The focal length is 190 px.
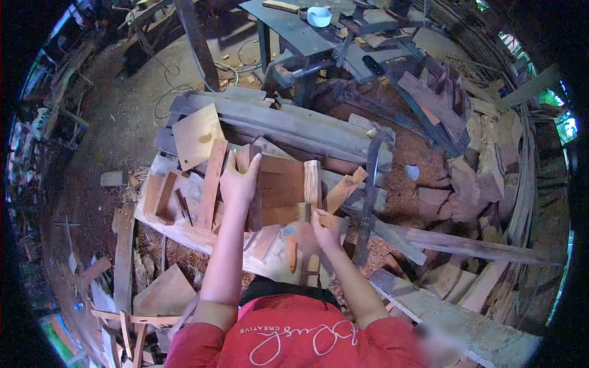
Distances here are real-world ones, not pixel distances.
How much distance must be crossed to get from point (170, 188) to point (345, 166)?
2.318ft

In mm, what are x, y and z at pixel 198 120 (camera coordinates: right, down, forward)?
(-362, -254, 599)

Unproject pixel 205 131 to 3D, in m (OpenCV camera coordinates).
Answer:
(-0.319, -0.203, 0.591)

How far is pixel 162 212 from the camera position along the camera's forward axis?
58.9 centimetres

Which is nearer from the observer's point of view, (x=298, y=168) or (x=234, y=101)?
(x=298, y=168)

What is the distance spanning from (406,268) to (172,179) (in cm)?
154.3

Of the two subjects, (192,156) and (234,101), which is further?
(234,101)

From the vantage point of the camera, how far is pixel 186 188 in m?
0.632

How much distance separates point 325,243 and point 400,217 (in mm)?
1135

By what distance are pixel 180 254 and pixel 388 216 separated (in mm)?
1636

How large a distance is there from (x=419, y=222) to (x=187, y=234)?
1529 mm

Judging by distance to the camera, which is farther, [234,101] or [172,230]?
[234,101]

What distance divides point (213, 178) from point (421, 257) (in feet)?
2.976

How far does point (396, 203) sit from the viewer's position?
133.8 centimetres

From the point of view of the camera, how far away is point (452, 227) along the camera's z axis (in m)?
1.107

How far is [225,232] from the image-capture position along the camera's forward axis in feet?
1.004

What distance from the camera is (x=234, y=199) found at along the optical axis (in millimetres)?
326

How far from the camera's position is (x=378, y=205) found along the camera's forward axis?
638 millimetres

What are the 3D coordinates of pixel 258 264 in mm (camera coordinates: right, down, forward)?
(-127, 265, 610)

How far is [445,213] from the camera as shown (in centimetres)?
115.0

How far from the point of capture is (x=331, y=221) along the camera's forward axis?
440mm
